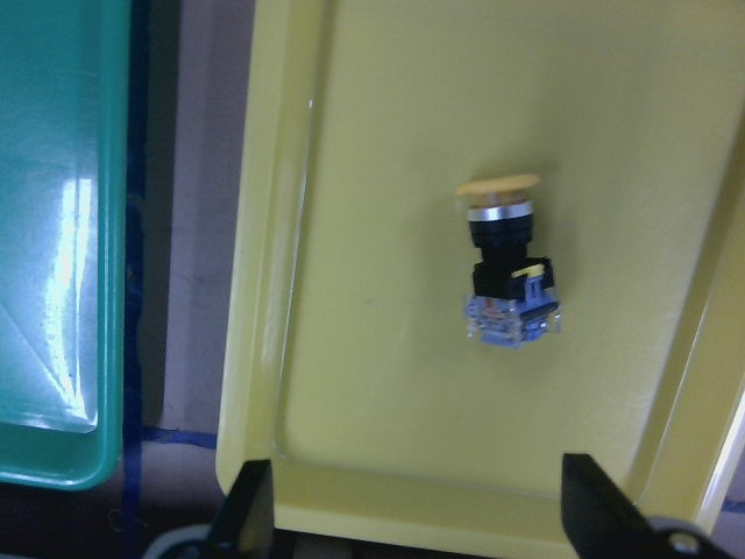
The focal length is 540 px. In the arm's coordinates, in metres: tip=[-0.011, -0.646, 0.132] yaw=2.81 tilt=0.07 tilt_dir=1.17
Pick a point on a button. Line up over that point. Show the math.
Button: pixel (506, 274)
Spot straight below the gripper: (398, 343)
Gap right in the image ≈ 0.049 m
Gap up in the image ≈ 0.041 m
Image right, in the arm's axes = (cos(yaw), sin(yaw)) = (cos(2.81), sin(2.81)) = (-0.946, 0.326)
Image up, in the arm's axes = (-sin(yaw), cos(yaw)) = (-0.326, -0.946)
Move = gap right * image right + gap up * image up = 0.049 * (-0.946, 0.326) + 0.041 * (-0.326, -0.946) = (-0.060, -0.023) m
Goal = tip + move = (-0.011, -0.646) + (-0.060, -0.023) = (-0.071, -0.669) m
Length of the move = sqrt((-0.060)^2 + (-0.023)^2) = 0.064 m
Lined up before moving (within 0.02 m)? 0.064 >= 0.02, so no
